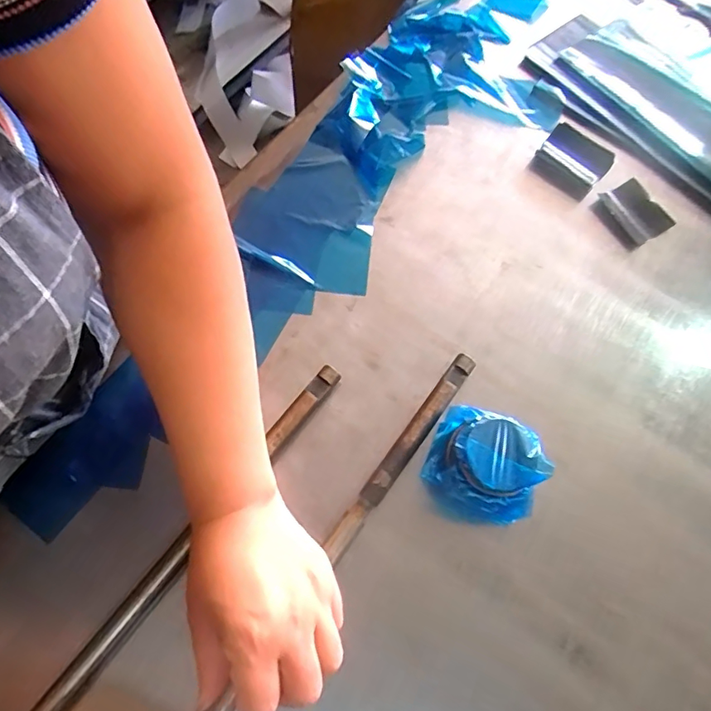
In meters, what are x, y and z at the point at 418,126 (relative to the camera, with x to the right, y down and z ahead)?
(0.066, -0.237, 0.536)

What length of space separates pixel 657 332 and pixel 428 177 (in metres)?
0.247

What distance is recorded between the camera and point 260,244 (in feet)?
1.560

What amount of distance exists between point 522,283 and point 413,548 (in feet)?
0.805

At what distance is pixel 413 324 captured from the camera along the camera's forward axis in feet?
1.437

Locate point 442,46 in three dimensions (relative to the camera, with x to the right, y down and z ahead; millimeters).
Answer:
(98, -351, 590)

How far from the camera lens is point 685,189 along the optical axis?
504mm

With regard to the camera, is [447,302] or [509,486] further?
[447,302]

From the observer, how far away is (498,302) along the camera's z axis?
1.474 feet

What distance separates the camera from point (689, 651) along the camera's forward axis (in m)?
0.345

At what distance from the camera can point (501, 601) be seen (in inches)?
14.03

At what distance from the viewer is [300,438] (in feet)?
1.303

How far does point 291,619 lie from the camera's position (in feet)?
0.968

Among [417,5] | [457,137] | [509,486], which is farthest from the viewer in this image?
[417,5]

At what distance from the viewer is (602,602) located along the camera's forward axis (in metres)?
0.357

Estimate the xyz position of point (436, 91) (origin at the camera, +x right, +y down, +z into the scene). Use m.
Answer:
(0.086, -0.282, 0.555)

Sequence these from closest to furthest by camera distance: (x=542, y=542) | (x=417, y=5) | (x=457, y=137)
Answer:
1. (x=542, y=542)
2. (x=457, y=137)
3. (x=417, y=5)

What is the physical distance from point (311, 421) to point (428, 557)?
130 millimetres

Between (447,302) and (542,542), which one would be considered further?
(447,302)

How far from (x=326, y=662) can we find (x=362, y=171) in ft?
1.379

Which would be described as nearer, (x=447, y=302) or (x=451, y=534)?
(x=451, y=534)

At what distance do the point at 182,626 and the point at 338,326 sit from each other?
0.244m

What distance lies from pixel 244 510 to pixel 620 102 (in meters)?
0.532
